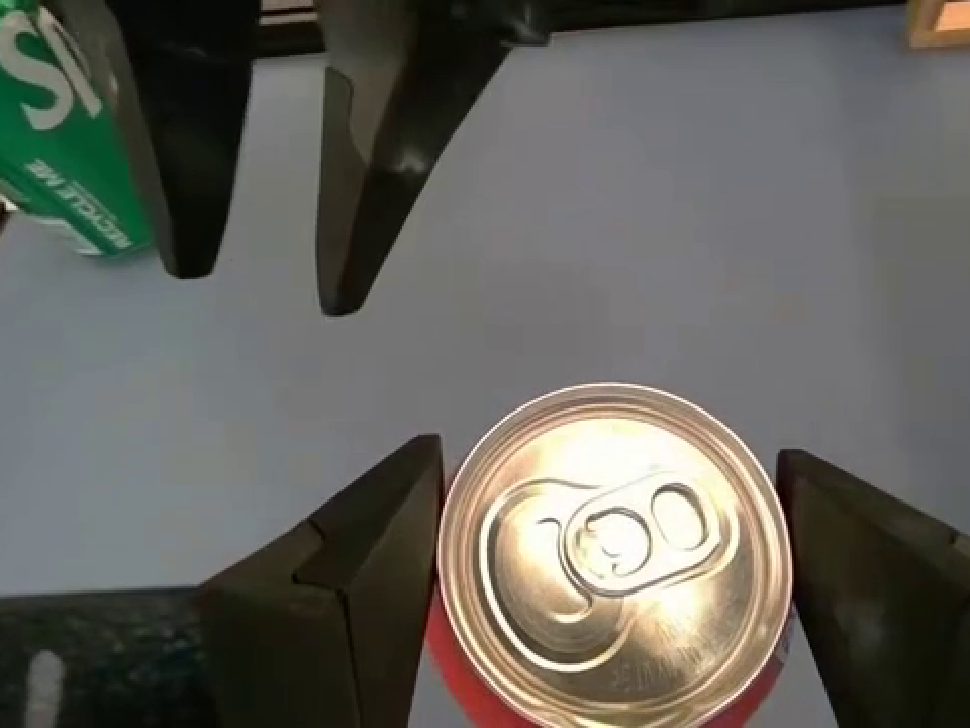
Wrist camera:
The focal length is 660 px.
(1) the depth at the green can at (3, 98)? Roughly is fine.
Solution: 24 cm
(2) What side-to-side motion aligns the claw with the green can at (3, 98)? Roughly is fine.
Solution: 21 cm to the left
(3) Vertically, in the gripper's view, how far is the green can at (3, 98) from the jaws' center line? Roughly is fine.
Solution: 6 cm up
